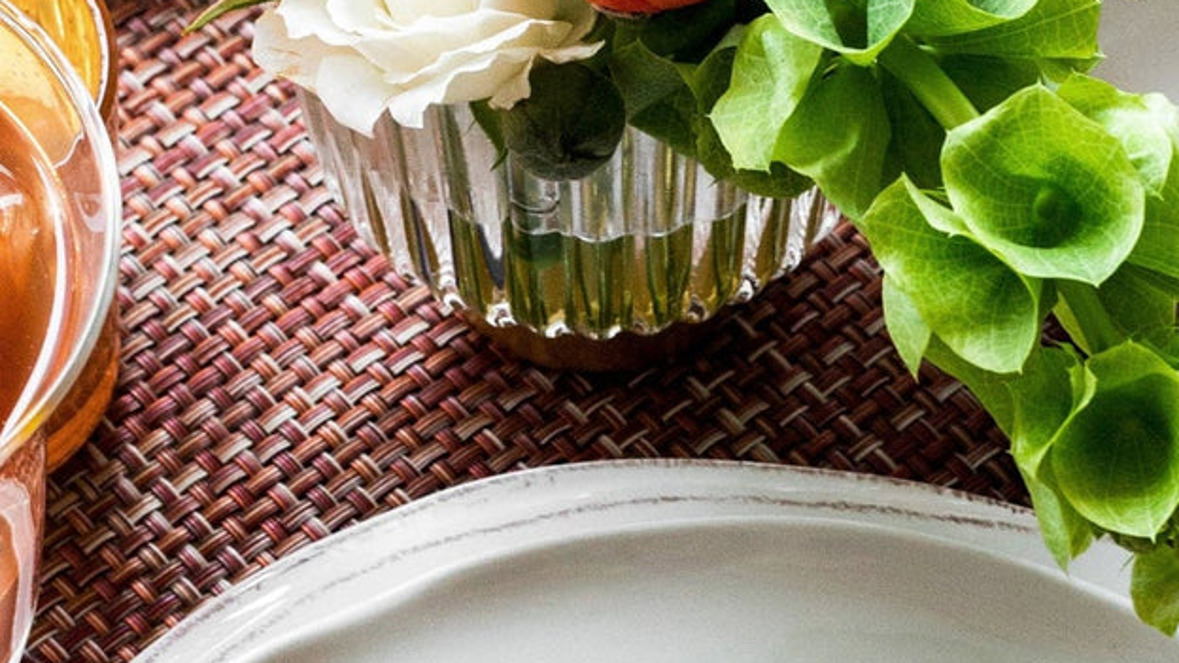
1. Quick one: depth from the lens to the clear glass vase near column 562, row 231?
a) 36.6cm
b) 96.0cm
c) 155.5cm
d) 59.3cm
d)
